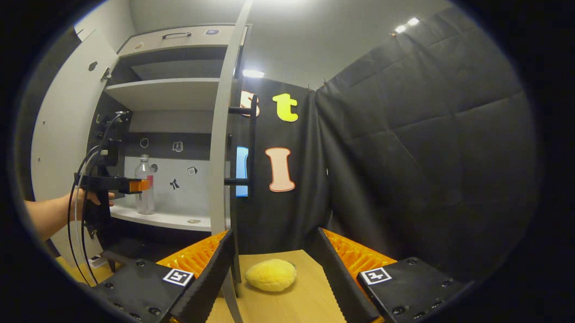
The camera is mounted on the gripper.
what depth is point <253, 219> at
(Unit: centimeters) 98.1
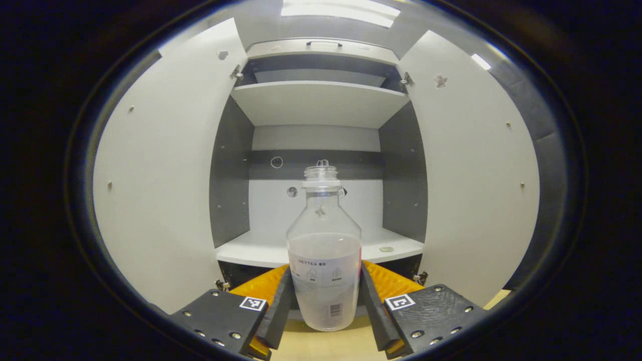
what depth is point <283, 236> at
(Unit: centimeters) 50.4
